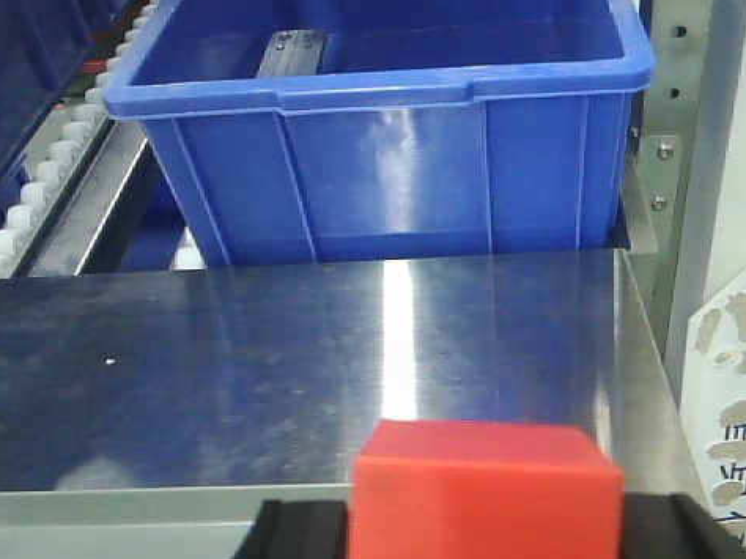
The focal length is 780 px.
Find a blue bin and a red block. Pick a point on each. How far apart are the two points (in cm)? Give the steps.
Blue bin: at (458, 125), depth: about 52.0 cm
Red block: at (485, 523), depth: about 9.2 cm
Offset across the image: about 16.4 cm
Depth offset = 52.0 - 9.2 = 42.8 cm
Straight-line distance = sqrt(offset across the image^2 + depth offset^2) = sqrt(16.4^2 + 42.8^2) = 45.8 cm
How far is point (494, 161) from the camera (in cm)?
54.4
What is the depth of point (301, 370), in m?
0.491
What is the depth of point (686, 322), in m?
0.899
